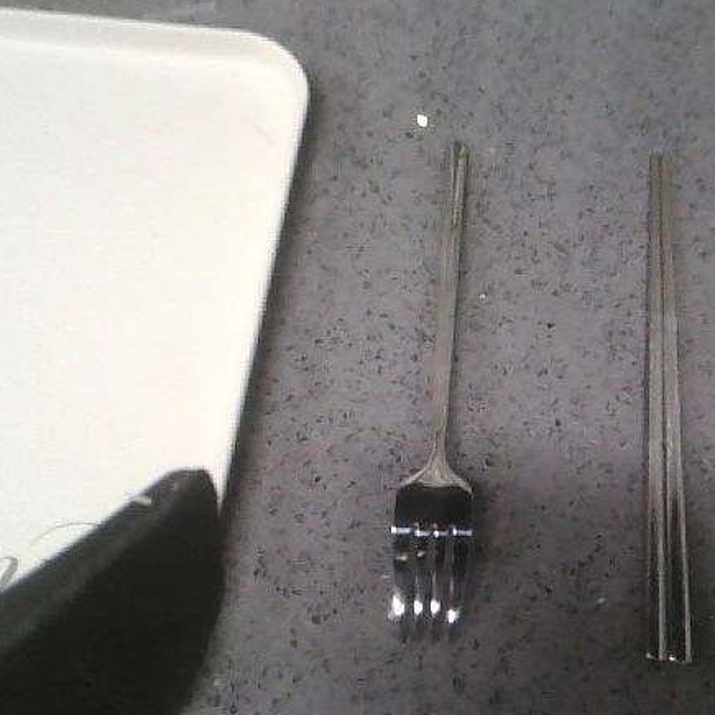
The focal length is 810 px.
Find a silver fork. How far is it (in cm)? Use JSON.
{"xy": [431, 530], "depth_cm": 24.7}
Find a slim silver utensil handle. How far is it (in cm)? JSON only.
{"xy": [668, 640], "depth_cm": 24.3}
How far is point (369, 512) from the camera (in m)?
0.258
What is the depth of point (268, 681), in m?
0.235
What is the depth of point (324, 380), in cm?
27.7
